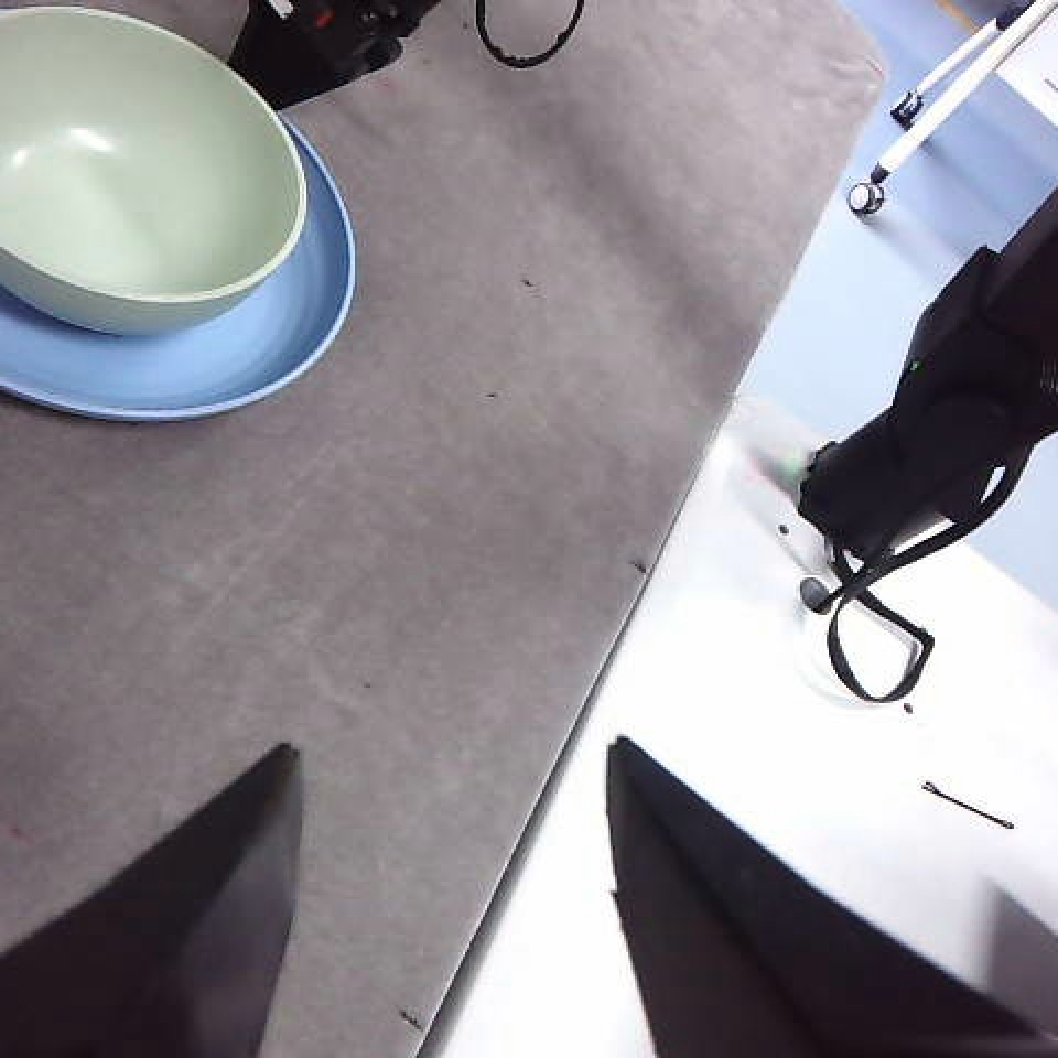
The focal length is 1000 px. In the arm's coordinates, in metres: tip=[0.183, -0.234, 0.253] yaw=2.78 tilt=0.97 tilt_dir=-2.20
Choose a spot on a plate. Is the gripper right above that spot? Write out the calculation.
Plate: pixel (208, 369)
Going straight down, the gripper lands at: (186, 1010)
Error right in the image ≈ -0.028 m (measured in the arm's xy plane; from this camera angle, the point appears right of the landing spot)
Error up in the image ≈ 0.232 m
Image right, in the arm's axes = (cos(yaw), sin(yaw)) = (cos(2.78), sin(2.78)) = (-0.935, 0.354)
Image up, in the arm's axes = (-sin(yaw), cos(yaw)) = (-0.354, -0.935)
Move = error right · image right + error up · image up = -0.028 · (-0.935, 0.354) + 0.232 · (-0.354, -0.935) = (-0.056, -0.227) m
New position = tip + move = (0.183, -0.234) + (-0.056, -0.227) = (0.127, -0.461) m
Distance to move = √((-0.056)² + (-0.227)²) = 0.234 m
Lined up (within 0.02 m)? 0.234 ≥ 0.02, so no
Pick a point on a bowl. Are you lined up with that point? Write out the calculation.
Bowl: pixel (111, 170)
Going straight down, the gripper lands at: (186, 1010)
Error right in the image ≈ -0.082 m
Error up in the image ≈ 0.322 m
Image right, in the arm's axes = (cos(yaw), sin(yaw)) = (cos(2.78), sin(2.78)) = (-0.935, 0.354)
Image up, in the arm's axes = (-sin(yaw), cos(yaw)) = (-0.354, -0.935)
Move = error right · image right + error up · image up = -0.082 · (-0.935, 0.354) + 0.322 · (-0.354, -0.935) = (-0.037, -0.330) m
New position = tip + move = (0.183, -0.234) + (-0.037, -0.330) = (0.146, -0.564) m
Distance to move = √((-0.037)² + (-0.330)²) = 0.332 m
Lined up (within 0.02 m)? 0.332 ≥ 0.02, so no
